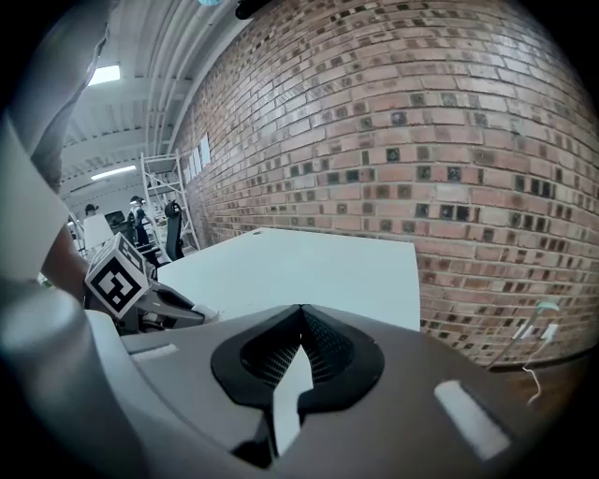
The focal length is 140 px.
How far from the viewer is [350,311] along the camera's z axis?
21.7 centimetres

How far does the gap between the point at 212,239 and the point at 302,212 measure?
1.47m

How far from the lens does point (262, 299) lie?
10.66 inches

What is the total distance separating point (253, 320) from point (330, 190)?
0.55 meters

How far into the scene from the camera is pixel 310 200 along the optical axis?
24.39 inches

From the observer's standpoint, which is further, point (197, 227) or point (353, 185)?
point (197, 227)

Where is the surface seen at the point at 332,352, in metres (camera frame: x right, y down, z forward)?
(0.018, 0.067, 0.067)

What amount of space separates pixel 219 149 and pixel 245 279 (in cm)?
112.3

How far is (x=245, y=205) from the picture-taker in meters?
0.93

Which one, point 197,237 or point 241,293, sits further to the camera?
point 197,237

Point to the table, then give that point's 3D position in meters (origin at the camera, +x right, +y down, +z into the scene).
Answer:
(309, 262), at (0.023, 0.075, 0.399)

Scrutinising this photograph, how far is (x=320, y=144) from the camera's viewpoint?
503 millimetres

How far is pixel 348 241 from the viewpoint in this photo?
1.636 ft

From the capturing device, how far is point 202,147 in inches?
44.08

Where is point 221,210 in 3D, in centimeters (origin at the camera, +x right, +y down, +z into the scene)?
(-74.5, -24.6, 120.4)

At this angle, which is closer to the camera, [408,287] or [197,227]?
[408,287]

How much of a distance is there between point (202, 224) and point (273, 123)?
174.1 centimetres

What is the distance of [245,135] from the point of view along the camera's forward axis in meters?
0.72
